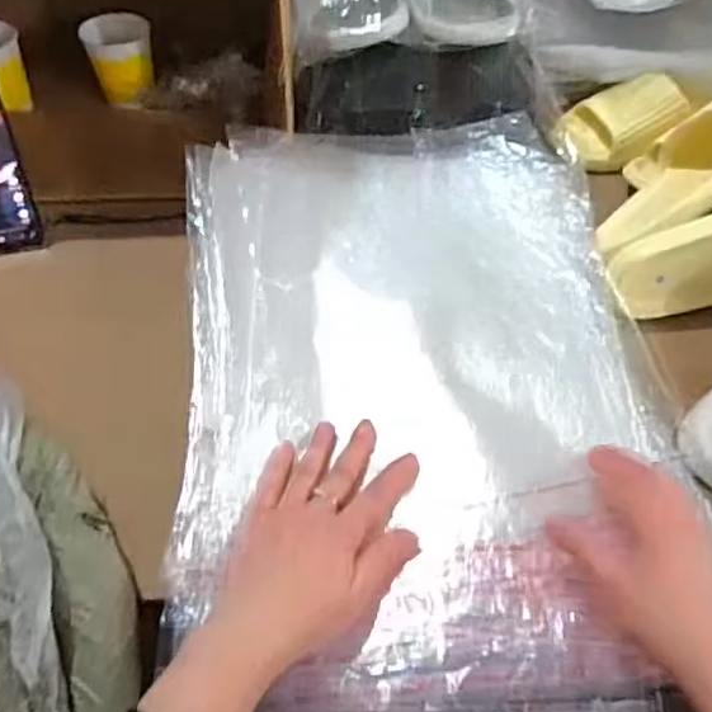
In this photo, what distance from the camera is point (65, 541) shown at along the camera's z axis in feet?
1.533

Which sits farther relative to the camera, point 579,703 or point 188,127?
point 188,127

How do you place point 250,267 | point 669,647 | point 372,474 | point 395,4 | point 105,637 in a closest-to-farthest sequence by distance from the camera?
point 669,647 → point 105,637 → point 372,474 → point 250,267 → point 395,4

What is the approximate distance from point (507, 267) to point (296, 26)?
12.80 inches

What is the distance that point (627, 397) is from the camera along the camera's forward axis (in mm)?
552

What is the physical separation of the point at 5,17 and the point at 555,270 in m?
0.624

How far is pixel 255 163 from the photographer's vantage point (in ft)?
2.089

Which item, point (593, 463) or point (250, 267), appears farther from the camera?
point (250, 267)

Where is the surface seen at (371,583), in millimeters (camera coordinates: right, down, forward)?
(11, 141, 461)

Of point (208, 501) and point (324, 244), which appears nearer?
point (208, 501)

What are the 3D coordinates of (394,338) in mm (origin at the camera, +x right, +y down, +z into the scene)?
(31, -14, 583)

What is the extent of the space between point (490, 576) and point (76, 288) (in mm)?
483

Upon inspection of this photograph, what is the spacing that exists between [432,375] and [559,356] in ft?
0.332

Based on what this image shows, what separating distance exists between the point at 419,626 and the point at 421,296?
0.864 feet

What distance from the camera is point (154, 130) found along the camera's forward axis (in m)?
0.776

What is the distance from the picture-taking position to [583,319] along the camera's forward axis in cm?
58.6

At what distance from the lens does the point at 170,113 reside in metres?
0.787

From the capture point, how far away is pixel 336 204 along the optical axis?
0.644m

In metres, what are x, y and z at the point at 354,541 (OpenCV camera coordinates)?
(0.000, 0.118, 0.472)

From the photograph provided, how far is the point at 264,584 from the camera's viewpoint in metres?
0.443

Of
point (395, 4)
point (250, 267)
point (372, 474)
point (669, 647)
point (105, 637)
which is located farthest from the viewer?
point (395, 4)

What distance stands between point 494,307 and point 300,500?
230 millimetres

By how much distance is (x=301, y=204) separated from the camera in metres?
0.633
